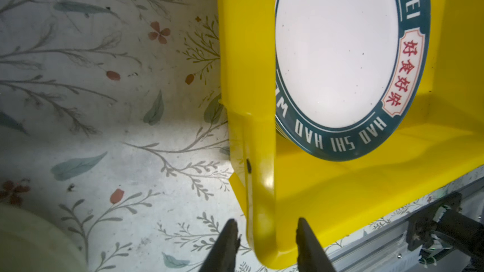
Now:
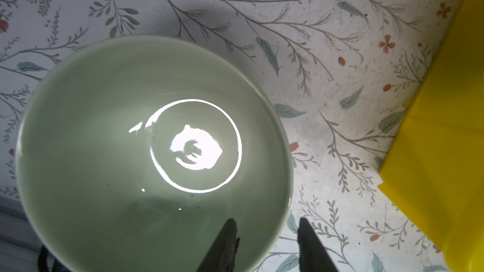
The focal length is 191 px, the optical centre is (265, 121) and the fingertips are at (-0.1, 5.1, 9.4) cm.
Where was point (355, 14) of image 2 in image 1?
[93, 12]
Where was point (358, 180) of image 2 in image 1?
[216, 179]
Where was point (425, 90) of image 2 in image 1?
[223, 66]
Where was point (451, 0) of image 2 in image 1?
out of view
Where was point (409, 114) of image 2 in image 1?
[223, 97]
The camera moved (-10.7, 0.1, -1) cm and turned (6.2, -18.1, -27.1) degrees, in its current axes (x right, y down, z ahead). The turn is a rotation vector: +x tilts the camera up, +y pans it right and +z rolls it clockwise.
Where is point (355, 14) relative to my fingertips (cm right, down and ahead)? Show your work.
Same point in image 1: (93, 12)
Lens distortion: small
With the camera's turn undone = (93, 12) rotated by (-6.2, 18.1, 27.1) degrees = (231, 12)
Shift in x = 231 - 355 = -124 px
Pixels from centre = 231 - 265 = -34 px
Depth = (focal length * move right - pixels from centre * move ahead) / shift = (191 * (-10.7) - (-34) * (-1)) / (-124) = (-2043.7 - 34) / (-124) = -2077.7 / (-124) = 16.8 cm
Right of the camera ≈ 7.9 cm
Down from the camera ≈ -8.8 cm
Offset = (right, down, depth) - fingertips = (7.9, -8.8, 16.8) - (-0.1, 5.1, 9.4) = (8.0, -13.9, 7.4) cm
If I closed now, would that point be between the fingertips? no
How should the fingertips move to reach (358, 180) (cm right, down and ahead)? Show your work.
Same point in image 1: (216, 179)
Lens distortion: small
With the camera's turn undone = (216, 179) rotated by (-6.2, 18.1, 27.1) degrees = (249, 183)
Shift in x = 249 - 358 = -109 px
Pixels from centre = 249 - 265 = -16 px
Depth = (focal length * move right - pixels from centre * move ahead) / shift = (191 * (-10.7) - (-16) * (-1)) / (-109) = (-2043.7 - 16) / (-109) = -2059.7 / (-109) = 18.9 cm
Right of the camera ≈ 9.3 cm
Down from the camera ≈ 5.5 cm
Offset = (right, down, depth) - fingertips = (9.3, 5.5, 18.9) - (-0.1, 5.1, 9.4) = (9.4, 0.4, 9.5) cm
If I closed now, would that point be between the fingertips? no
